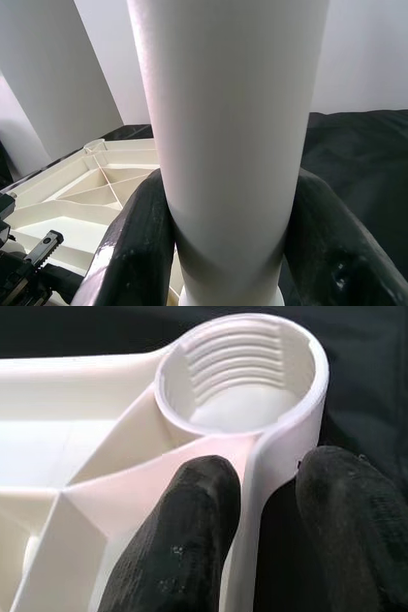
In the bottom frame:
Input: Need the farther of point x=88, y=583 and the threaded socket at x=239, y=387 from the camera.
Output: the threaded socket at x=239, y=387
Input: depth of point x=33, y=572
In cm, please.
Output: 12.2 cm
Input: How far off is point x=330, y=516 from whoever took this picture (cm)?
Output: 7.7 cm
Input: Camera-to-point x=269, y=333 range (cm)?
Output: 16.0 cm
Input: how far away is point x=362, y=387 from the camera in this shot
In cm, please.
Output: 18.0 cm
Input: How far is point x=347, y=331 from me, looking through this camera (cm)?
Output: 19.7 cm
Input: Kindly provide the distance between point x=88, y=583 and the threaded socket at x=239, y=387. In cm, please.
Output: 9.7 cm
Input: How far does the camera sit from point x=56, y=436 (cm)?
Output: 18.5 cm
